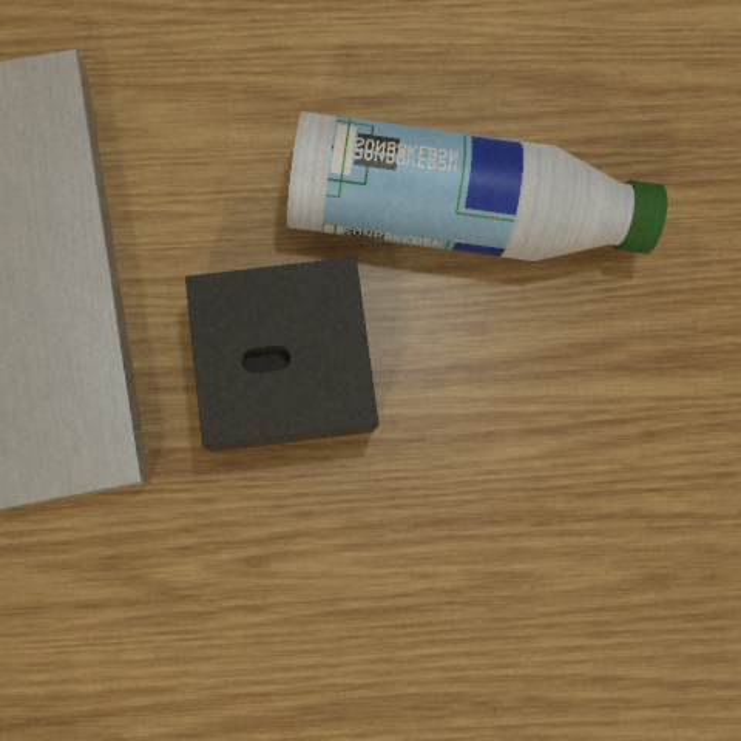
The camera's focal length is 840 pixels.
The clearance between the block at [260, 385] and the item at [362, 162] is 13 mm.
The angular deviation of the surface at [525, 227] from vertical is 43 deg.
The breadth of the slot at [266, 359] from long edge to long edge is 10 mm.
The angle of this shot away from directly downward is 10 deg.
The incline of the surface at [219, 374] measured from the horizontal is 0 deg.
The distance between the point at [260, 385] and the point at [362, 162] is 99 mm.
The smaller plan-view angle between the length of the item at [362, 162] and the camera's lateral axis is 7 deg.
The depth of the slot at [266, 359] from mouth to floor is 9 mm.
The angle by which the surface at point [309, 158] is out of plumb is 81 deg.
